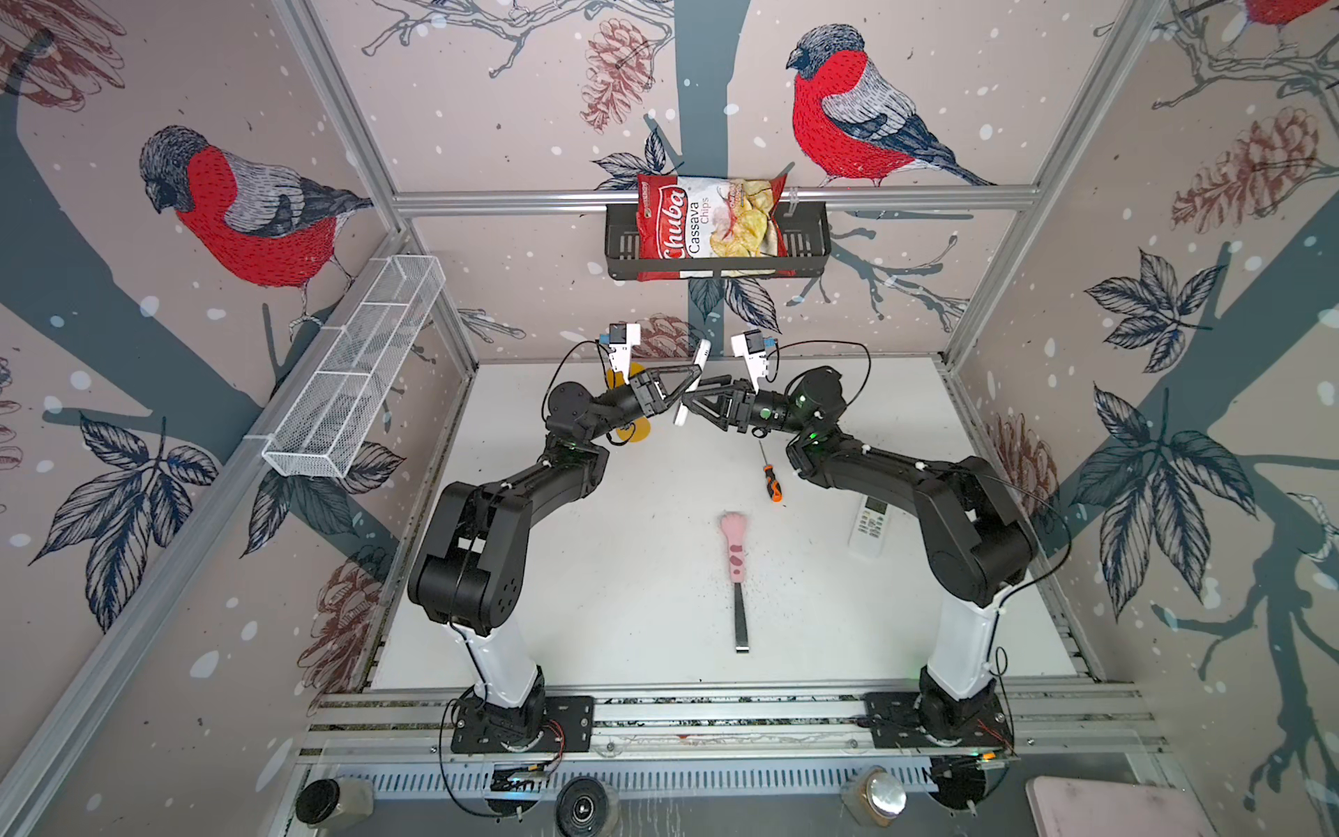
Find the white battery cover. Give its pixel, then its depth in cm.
(719, 507), 98.3 cm
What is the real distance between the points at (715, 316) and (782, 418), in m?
0.509
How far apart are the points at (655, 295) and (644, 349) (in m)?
0.164
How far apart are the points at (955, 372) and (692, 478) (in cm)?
74.5
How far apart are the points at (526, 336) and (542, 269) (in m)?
0.203
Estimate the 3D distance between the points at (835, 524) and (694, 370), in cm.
44.0
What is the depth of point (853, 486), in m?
0.669
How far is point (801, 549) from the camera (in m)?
0.926
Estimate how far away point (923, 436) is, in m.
1.088
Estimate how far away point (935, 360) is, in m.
1.246
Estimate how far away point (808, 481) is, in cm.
75.9
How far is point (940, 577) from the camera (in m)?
0.547
